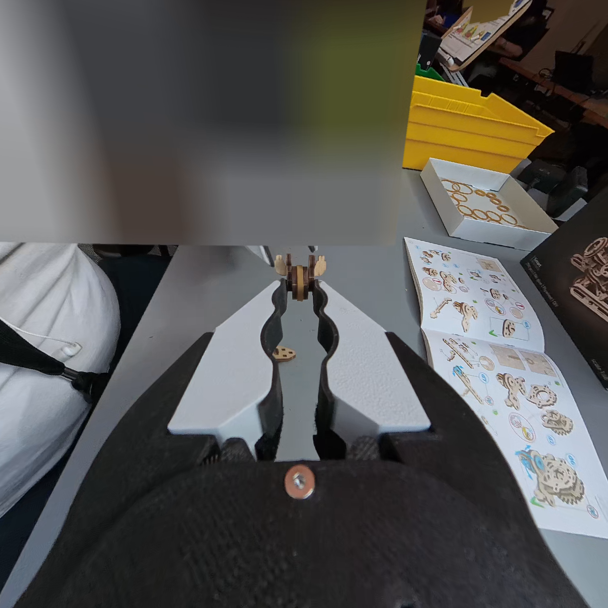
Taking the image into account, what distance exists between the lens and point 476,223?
0.36m

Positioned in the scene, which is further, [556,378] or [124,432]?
[556,378]

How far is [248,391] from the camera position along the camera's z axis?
0.239 ft

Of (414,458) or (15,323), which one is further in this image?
(15,323)

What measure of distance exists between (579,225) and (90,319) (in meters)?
0.56

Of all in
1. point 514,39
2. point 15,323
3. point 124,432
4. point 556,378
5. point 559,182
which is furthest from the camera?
point 514,39

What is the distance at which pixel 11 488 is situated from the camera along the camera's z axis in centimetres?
21.9

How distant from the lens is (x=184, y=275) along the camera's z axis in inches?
10.06

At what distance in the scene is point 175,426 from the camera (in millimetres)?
64

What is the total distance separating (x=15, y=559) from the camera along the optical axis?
220mm

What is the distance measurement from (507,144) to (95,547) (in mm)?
679

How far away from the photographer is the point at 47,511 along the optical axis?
5.60 inches

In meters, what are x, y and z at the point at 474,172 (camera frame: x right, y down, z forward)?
(0.321, -0.248, 0.482)

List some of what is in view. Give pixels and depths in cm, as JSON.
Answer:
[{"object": "open instruction booklet", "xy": [487, 378], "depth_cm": 23.8}, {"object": "black kit box", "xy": [579, 289], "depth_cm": 29.7}, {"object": "grey table", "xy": [368, 282], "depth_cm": 29.5}, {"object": "yellow bin", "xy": [467, 128], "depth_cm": 43.9}, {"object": "small wooden model assembly", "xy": [299, 275], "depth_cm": 13.9}, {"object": "white tray", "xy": [467, 227], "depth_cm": 36.7}]

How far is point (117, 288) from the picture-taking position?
0.37m

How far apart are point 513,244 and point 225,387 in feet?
1.57

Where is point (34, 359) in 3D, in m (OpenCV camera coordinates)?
(-0.203, 0.042, 0.192)

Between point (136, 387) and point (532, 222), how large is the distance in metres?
0.60
